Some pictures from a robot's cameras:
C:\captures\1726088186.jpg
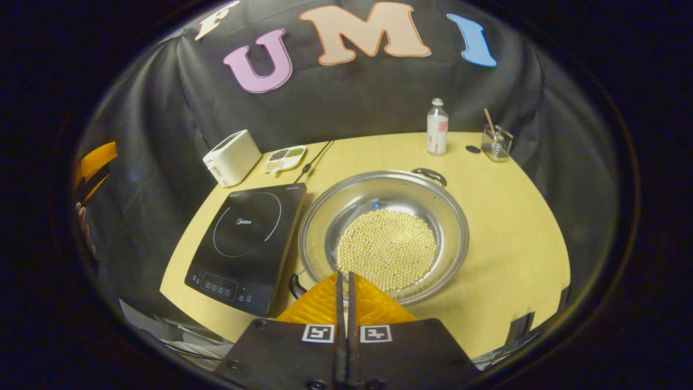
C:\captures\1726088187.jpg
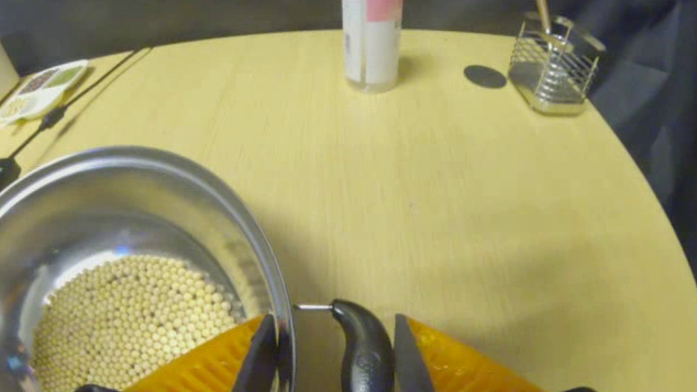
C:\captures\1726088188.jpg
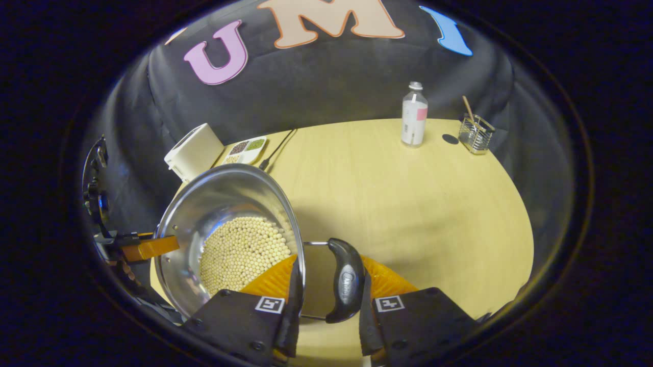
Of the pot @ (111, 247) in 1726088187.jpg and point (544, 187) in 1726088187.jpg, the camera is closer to the pot @ (111, 247) in 1726088187.jpg.
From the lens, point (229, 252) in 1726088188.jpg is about 207 millimetres away.
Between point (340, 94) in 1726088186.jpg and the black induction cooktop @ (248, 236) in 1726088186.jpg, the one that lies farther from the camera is point (340, 94) in 1726088186.jpg.
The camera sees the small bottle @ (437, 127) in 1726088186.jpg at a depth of 424 millimetres.
